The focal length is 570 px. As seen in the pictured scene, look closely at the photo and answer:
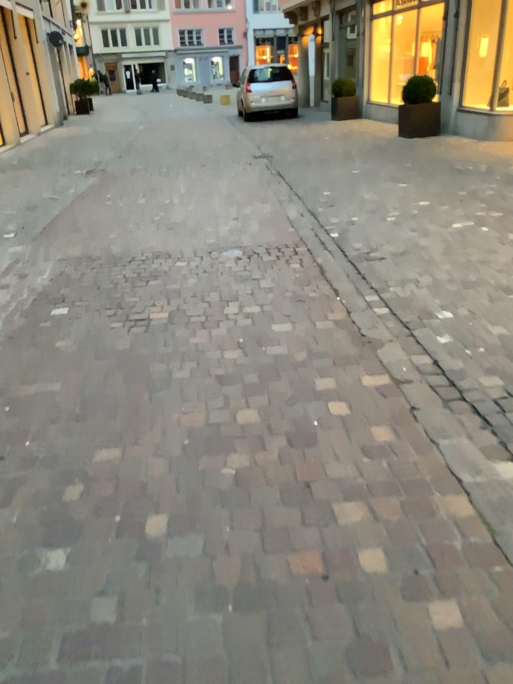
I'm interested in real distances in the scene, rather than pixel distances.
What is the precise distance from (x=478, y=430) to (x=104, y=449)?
57.8 inches

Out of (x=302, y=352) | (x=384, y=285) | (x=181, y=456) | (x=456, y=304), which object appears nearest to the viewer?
(x=181, y=456)

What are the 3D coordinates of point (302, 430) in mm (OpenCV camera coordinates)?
(187, 384, 2268)

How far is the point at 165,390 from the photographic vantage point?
2605 millimetres

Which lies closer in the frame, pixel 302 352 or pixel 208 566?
pixel 208 566

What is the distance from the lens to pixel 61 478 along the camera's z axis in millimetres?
2061

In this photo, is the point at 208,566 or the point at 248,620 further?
the point at 208,566

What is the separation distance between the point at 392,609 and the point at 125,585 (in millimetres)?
738

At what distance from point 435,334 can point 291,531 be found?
5.45ft

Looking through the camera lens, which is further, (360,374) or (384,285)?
(384,285)

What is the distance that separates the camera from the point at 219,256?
452 centimetres

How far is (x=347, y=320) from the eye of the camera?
10.7 ft

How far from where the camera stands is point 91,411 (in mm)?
2469

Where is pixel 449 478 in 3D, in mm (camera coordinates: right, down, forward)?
(674, 501, 1970)

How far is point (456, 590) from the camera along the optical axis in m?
1.54

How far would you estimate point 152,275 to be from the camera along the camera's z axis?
4184 mm

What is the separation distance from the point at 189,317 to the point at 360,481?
1723 millimetres

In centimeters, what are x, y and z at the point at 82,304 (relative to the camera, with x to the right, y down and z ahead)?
(-113, -20, 371)

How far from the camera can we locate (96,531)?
180 centimetres

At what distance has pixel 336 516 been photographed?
1.82 meters

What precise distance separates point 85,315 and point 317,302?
1456mm

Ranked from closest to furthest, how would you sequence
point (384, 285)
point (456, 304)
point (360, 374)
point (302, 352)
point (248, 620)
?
1. point (248, 620)
2. point (360, 374)
3. point (302, 352)
4. point (456, 304)
5. point (384, 285)

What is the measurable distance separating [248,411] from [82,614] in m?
1.08
